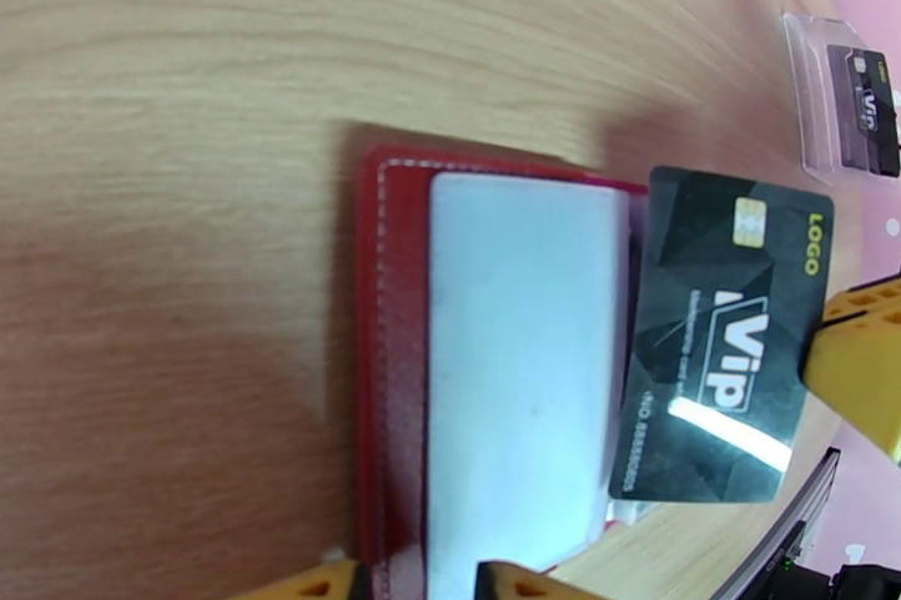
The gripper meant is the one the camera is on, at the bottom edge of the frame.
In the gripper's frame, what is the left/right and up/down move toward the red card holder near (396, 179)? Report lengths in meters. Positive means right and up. [-0.005, 0.066]
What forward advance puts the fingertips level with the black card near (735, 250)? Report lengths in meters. 0.045
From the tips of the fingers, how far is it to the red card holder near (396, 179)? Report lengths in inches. 2.9
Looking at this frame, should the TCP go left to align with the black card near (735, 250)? No
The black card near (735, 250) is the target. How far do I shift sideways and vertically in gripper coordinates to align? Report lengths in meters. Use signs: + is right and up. [0.075, 0.050]
